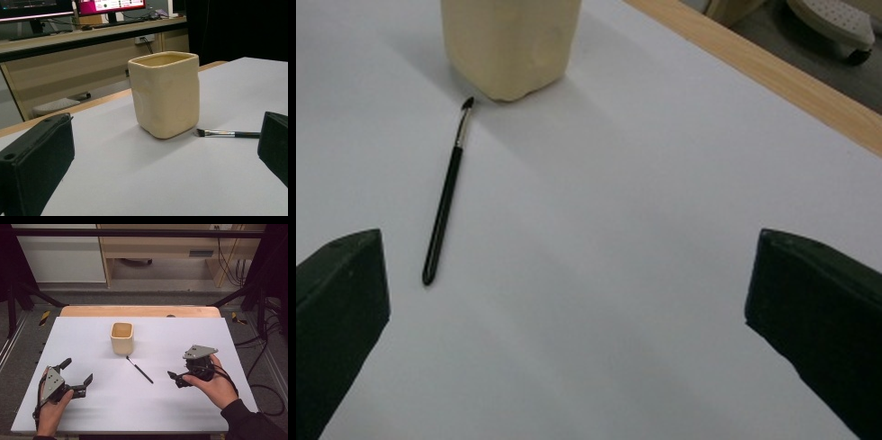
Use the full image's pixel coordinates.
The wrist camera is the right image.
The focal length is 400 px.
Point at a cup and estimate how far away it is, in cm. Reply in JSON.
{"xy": [511, 46], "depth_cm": 26.4}
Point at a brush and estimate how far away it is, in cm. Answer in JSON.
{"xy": [447, 197], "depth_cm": 25.6}
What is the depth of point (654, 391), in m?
0.207
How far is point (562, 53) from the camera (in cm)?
30.1
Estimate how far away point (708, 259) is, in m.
0.254
